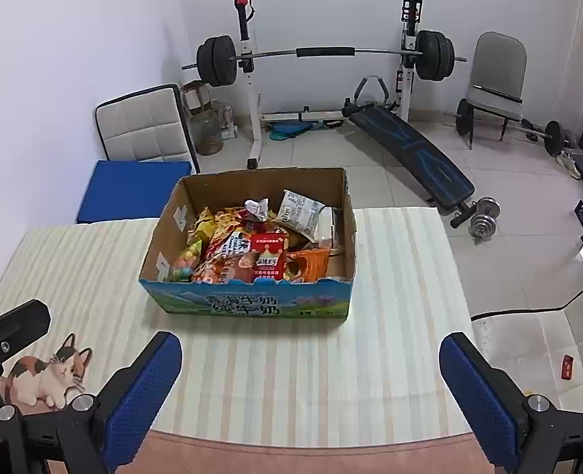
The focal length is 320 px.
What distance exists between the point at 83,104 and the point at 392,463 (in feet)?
4.724

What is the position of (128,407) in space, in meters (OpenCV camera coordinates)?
(-0.047, 0.048, 0.073)

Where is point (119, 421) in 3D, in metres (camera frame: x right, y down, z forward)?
(-0.048, 0.050, 0.067)

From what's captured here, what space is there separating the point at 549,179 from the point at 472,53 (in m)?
1.054

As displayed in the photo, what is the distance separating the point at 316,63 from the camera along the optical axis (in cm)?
190.7

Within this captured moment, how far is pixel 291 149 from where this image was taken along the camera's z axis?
209.6 centimetres

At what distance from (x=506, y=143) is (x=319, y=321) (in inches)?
93.35

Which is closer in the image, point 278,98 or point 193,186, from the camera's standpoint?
point 193,186

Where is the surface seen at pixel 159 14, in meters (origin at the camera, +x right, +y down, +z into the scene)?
(-0.801, -1.314, 1.425)

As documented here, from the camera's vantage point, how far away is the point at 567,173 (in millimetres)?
1739

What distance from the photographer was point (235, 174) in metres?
0.601

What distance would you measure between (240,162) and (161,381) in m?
2.063

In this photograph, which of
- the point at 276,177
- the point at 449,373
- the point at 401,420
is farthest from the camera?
the point at 276,177

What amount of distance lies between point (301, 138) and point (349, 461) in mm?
2081

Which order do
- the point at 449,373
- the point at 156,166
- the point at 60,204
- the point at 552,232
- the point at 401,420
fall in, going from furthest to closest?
the point at 552,232, the point at 156,166, the point at 60,204, the point at 401,420, the point at 449,373

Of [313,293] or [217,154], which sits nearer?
[313,293]

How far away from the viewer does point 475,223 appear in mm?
1420

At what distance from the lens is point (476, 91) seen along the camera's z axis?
173.3cm

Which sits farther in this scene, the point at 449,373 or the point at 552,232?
the point at 552,232

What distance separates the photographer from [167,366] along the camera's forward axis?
10.0cm

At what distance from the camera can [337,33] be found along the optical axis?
5.746 feet

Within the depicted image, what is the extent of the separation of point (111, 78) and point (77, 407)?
1532 mm

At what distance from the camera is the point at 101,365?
18.72 inches
